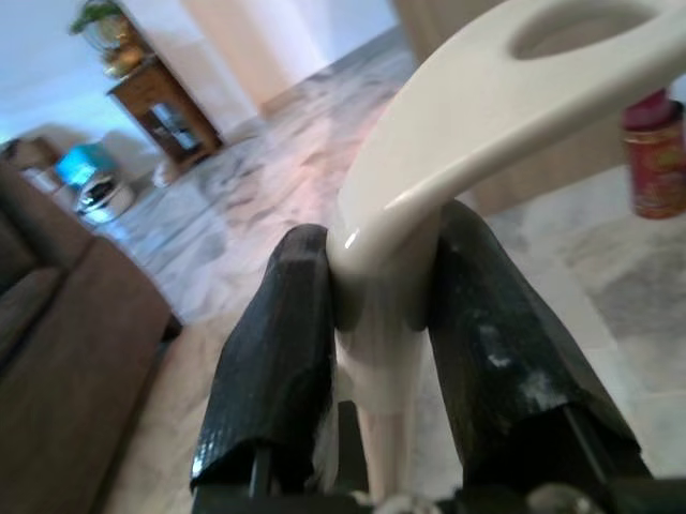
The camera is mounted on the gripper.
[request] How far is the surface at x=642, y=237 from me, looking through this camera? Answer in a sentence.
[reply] Its depth is about 908 mm.
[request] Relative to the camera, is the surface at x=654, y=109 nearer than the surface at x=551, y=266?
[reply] yes
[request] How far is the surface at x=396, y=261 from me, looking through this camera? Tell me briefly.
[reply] About 70 mm.
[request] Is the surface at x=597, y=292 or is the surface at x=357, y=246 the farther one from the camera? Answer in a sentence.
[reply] The surface at x=597, y=292 is further away.
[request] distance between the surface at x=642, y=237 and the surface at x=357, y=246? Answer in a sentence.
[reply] They're about 1047 mm apart.
